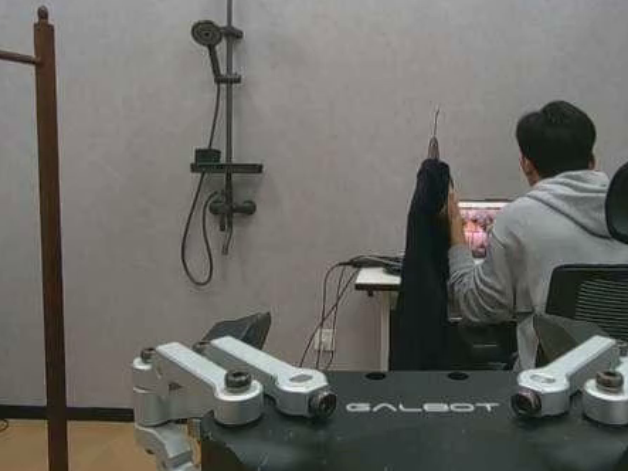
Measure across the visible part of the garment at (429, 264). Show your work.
Physical size ~ 11.0 cm
Edges: (403, 264), (447, 265)
Size in the image = sqrt((447 - 403)**2 + (265 - 264)**2) = 44 px
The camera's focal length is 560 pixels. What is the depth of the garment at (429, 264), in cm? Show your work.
Distance = focal length * physical size / size in the image = 560 * 11.0 / 44 = 140.0 cm
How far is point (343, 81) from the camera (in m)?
2.296
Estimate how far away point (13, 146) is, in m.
2.385
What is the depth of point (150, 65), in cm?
233.5
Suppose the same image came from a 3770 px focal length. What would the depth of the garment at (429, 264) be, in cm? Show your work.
Distance = focal length * physical size / size in the image = 3770 * 11.0 / 44 = 942.5 cm
